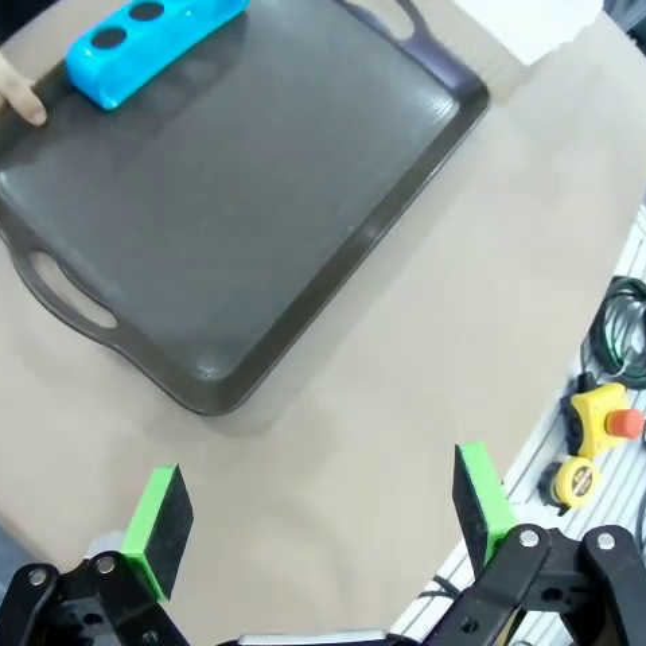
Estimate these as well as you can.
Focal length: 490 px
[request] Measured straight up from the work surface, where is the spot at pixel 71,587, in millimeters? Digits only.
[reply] 253
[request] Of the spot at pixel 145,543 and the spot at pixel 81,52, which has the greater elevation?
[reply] spot at pixel 145,543
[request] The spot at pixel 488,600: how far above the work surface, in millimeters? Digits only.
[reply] 286
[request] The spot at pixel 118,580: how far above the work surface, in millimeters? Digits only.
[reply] 255
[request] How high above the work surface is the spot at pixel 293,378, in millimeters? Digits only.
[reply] 0
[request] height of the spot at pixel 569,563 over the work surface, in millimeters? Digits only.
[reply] 282
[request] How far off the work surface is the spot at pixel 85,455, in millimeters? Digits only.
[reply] 0
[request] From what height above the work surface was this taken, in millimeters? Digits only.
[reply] 355
